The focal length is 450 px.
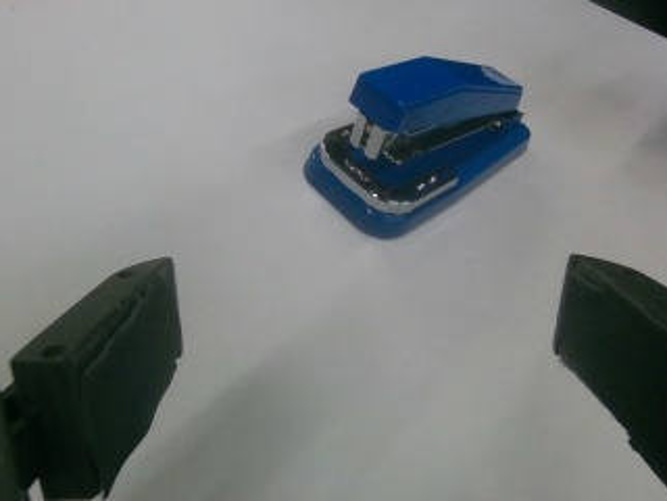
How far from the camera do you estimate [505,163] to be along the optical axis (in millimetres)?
246

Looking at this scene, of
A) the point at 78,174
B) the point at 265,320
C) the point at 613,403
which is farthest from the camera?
the point at 78,174

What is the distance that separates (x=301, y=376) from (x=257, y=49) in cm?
20.9

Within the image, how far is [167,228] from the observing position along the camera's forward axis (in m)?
0.17

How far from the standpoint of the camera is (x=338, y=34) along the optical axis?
1.010 feet

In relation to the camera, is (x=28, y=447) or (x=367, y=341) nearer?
(x=28, y=447)

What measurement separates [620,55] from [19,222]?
461 millimetres

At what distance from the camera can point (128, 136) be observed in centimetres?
20.0

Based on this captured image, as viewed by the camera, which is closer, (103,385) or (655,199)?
(103,385)

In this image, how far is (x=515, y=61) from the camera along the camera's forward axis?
1.121 ft

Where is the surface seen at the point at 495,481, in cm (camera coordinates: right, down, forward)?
(5.0, 7.1, 14.0)

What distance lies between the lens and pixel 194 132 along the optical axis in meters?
0.21

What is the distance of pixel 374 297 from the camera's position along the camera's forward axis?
0.569ft

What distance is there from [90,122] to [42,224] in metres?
0.06

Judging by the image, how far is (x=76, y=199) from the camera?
6.78 inches

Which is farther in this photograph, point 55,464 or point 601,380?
point 601,380

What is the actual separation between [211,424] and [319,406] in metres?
0.03

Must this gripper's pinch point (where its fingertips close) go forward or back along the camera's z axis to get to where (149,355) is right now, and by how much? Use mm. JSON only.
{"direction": "back", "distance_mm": 34}

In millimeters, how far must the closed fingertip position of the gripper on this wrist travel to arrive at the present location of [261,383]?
54

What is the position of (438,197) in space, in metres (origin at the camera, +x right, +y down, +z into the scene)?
(0.047, -0.024, 0.204)

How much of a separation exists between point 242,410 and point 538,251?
15.1 cm

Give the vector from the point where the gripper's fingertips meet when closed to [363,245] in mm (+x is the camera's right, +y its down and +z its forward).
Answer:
(5, -10, 76)

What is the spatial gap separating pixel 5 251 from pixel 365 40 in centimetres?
25.3

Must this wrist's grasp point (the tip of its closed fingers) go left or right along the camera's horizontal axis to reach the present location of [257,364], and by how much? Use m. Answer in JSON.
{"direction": "left", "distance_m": 0.032}

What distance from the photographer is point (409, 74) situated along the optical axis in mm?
180

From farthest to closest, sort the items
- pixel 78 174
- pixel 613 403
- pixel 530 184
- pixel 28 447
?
pixel 530 184 → pixel 78 174 → pixel 613 403 → pixel 28 447

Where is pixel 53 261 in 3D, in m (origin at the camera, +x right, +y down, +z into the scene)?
(-0.097, 0.004, 0.154)
